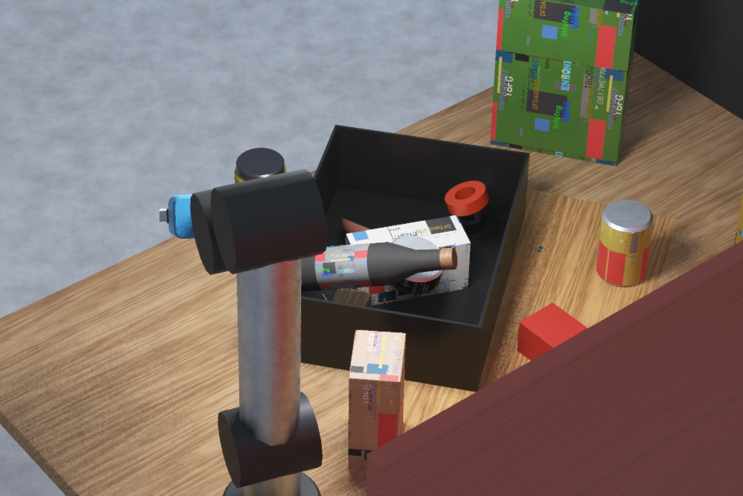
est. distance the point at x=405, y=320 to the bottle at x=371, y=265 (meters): 0.1
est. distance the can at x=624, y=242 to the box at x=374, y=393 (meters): 0.5
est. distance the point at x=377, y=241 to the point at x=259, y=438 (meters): 0.5
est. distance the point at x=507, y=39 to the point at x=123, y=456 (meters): 0.9
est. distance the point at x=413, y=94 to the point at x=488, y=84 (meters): 0.2
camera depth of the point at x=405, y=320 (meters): 2.6
